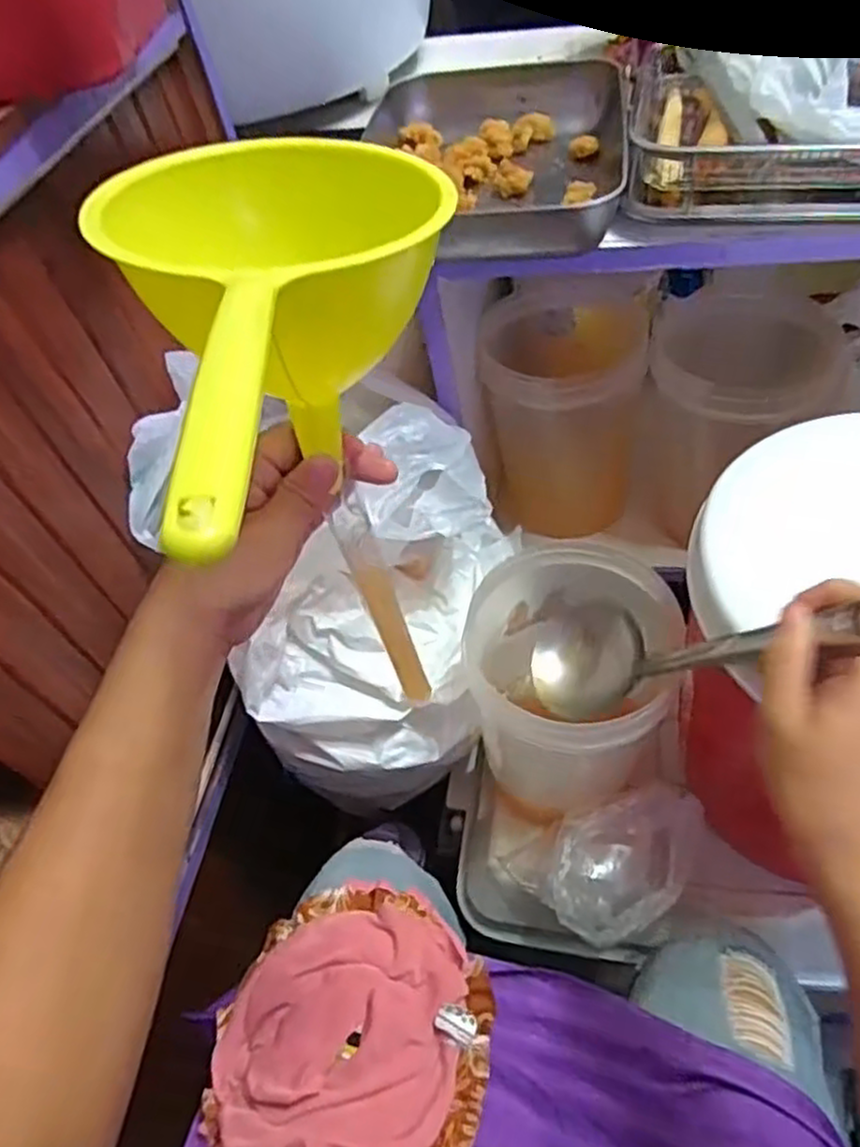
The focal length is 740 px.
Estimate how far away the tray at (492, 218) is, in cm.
58.3
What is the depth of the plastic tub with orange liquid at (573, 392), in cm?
80.2
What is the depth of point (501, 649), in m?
0.554
